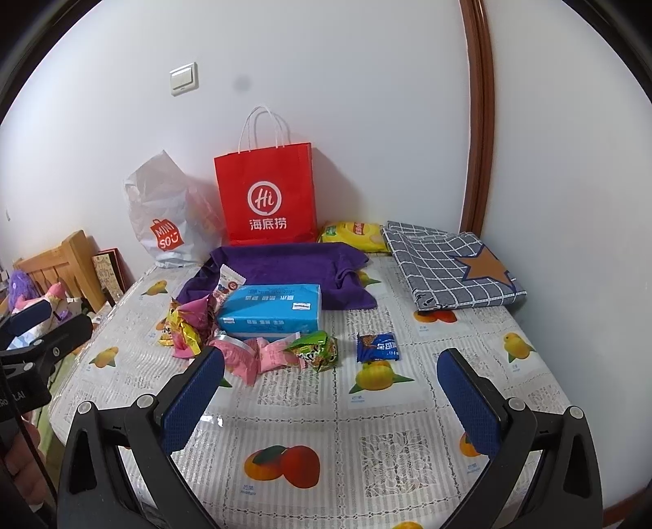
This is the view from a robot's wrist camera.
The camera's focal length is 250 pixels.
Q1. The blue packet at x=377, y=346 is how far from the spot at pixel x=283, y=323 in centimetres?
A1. approximately 14.0 cm

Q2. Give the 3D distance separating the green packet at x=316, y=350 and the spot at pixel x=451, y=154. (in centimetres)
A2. approximately 62.9 cm

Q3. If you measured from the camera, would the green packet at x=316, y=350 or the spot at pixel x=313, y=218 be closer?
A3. the green packet at x=316, y=350

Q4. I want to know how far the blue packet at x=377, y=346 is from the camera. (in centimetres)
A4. approximately 35.0 cm

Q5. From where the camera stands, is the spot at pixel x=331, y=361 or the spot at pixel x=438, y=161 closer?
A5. the spot at pixel x=331, y=361

